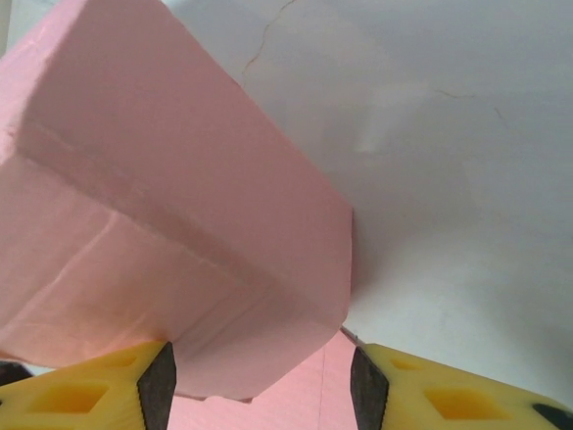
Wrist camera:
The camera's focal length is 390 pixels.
### Which way, and how far, should the hand shift sideways to be centered on the thin crack at [277, 17]?
The arm's lateral step to align the jaws with the thin crack at [277, 17] is 6 mm right.

### remaining end effector advance to the thin crack at [277, 17]?
Along the gripper's pointing direction, the thin crack at [277, 17] lies ahead of the fingertips by 126 mm.

